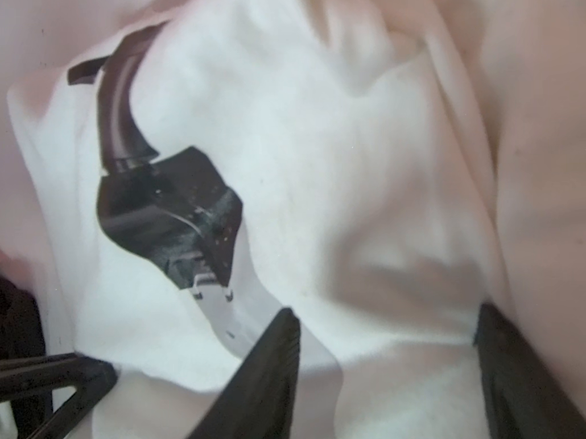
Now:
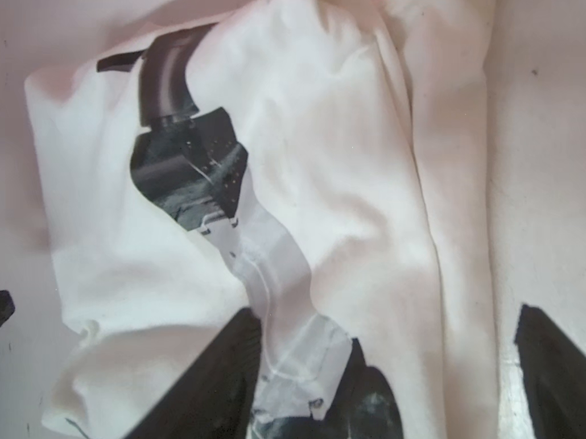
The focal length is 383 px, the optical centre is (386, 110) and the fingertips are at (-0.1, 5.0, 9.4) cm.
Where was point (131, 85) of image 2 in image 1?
[92, 107]
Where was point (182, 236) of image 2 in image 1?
[173, 295]
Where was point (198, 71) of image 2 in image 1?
[144, 100]
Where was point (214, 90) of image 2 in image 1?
[173, 126]
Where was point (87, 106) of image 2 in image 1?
[62, 127]
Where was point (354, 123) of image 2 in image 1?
[395, 169]
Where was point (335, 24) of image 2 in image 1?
[341, 23]
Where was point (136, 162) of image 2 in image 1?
[103, 212]
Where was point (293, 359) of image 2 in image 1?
out of view
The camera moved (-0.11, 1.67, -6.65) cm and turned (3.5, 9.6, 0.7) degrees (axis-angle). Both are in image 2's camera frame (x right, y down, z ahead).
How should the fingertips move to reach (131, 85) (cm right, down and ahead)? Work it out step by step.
Match in image 1: (92, 107)
Lens distortion: small
Corrected for the turn = (92, 107) rotated by (-3.5, -9.6, -0.7) degrees = (-27, 137)
Shift in x = -27 - 131 = -158 px
Pixels from centre = -27 - 386 = -413 px
Depth = (focal length * move right - pixels from centre * move ahead) / shift = (383 * (-0.11) - (-413) * (-6.65)) / (-158) = (-42.13 - 2746.45) / (-158) = -2788.58 / (-158) = 17.6 cm
Right of the camera = (x - centre x) * depth / focal length = (131 - 386) * 17.6 / 383 = -11.7 cm
Down from the camera = (y - centre y) * depth / focal length = (85 - 110) * 17.6 / 383 = -1.1 cm
From the fingertips = (right, down, depth) - fingertips = (-11.7, -1.1, 17.6) - (-0.1, 5.0, 9.4) = (-11.6, -6.1, 8.2) cm
Would closing now pinch that exact spot? no
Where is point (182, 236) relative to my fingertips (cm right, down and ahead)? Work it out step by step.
Match in image 1: (173, 295)
Lens distortion: small
Corrected for the turn = (173, 295) rotated by (-3.5, -9.6, -0.7) degrees = (72, 353)
Shift in y = 353 - 236 = 117 px
Pixels from centre = 353 - 110 = 243 px
Depth = (focal length * move down - pixels from centre * move ahead) / shift = (383 * 1.67 - 243 * (-6.65)) / 117 = (639.61 - (-1615.95)) / 117 = 2255.56 / 117 = 19.3 cm
Right of the camera: about -10.3 cm
Down from the camera: about 5.9 cm
From the fingertips = (right, down, depth) - fingertips = (-10.3, 5.9, 19.3) - (-0.1, 5.0, 9.4) = (-10.2, 0.9, 9.9) cm
Would closing now pinch that exact spot? no
